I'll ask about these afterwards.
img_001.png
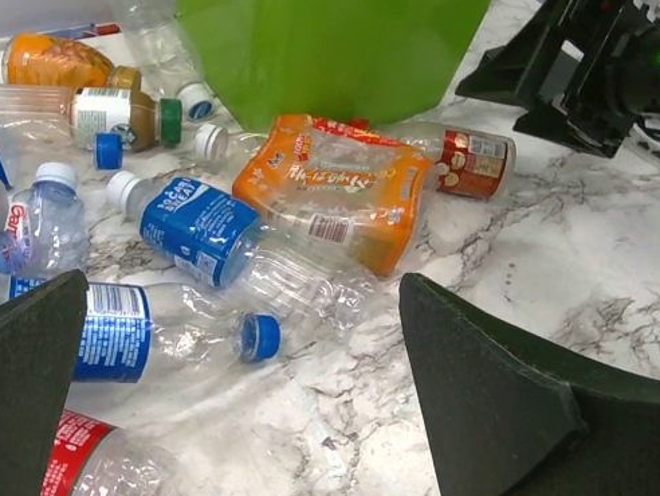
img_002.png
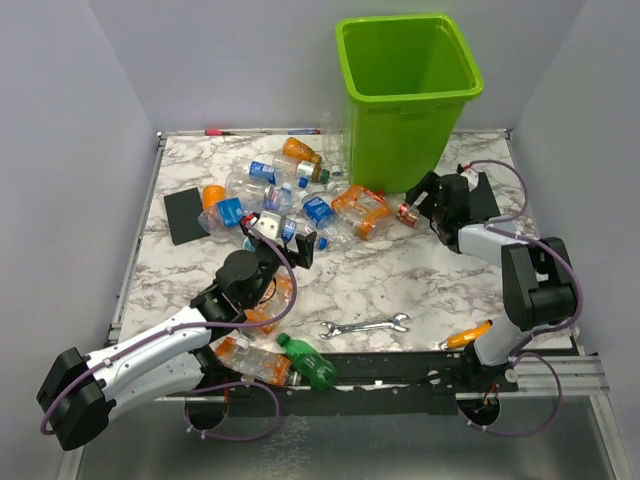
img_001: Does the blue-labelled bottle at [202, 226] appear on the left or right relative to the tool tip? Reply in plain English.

Left.

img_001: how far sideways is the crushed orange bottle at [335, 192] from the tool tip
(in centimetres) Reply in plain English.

Should be 6.1 cm right.

